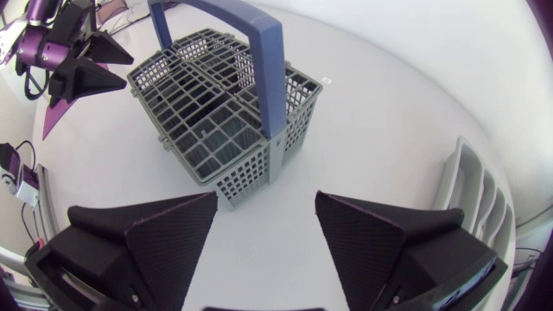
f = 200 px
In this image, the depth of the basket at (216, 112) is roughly 16.9 cm.
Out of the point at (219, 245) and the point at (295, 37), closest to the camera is the point at (219, 245).
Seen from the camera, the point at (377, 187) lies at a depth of 25.2 cm.
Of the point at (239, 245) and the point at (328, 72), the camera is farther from the point at (328, 72).
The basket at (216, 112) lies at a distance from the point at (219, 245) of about 16.2 cm.
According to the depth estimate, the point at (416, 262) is 3.3 cm from the camera.
